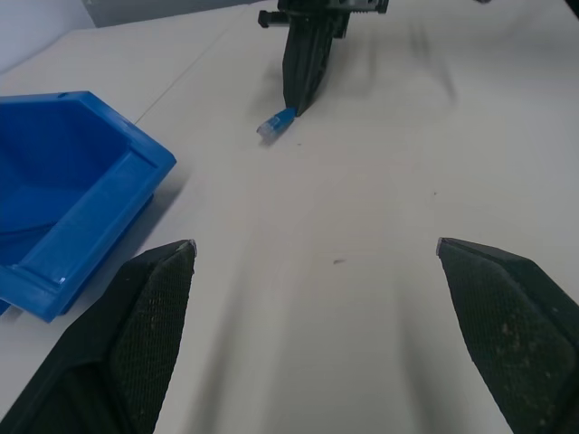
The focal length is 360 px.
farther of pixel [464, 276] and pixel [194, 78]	Pixel [194, 78]
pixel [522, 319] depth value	6.7 centimeters
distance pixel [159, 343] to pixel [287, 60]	24.6 centimeters
